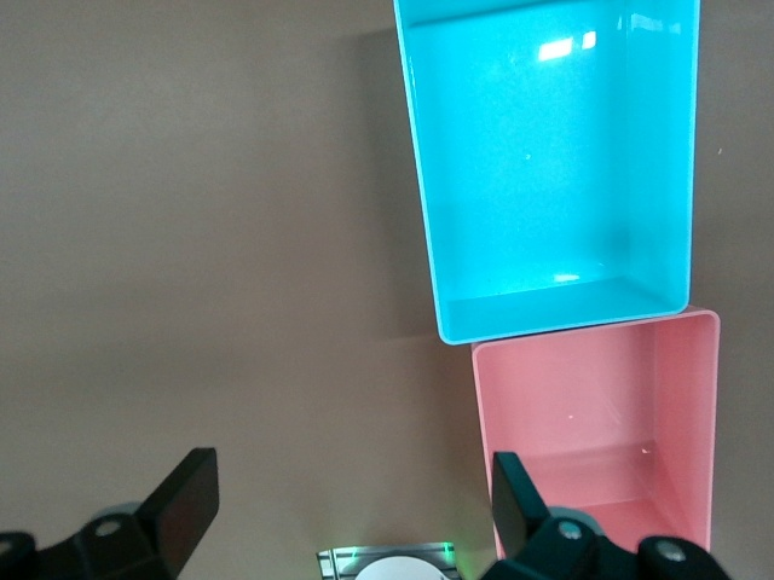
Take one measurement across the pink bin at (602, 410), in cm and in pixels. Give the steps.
Actual size ~ 25.3 cm
Edges: (483, 434), (713, 427)
Size in pixels = sqrt((713 - 483)**2 + (434 - 427)**2) = 230 px
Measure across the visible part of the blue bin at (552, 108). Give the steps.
Actual size ~ 25.9 cm
Edges: (417, 172), (692, 172)
Size in pixels = 692 - 417 = 275 px
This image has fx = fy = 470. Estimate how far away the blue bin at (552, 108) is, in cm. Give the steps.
Distance from the camera = focal length * actual size / size in pixels = 470 * 25.9 / 275 = 44.3 cm
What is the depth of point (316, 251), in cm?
54.1
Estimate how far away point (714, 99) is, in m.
0.485
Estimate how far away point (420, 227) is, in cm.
53.1
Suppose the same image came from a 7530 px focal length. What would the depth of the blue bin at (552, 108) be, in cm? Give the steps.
Distance from the camera = focal length * actual size / size in pixels = 7530 * 25.9 / 275 = 709.2 cm
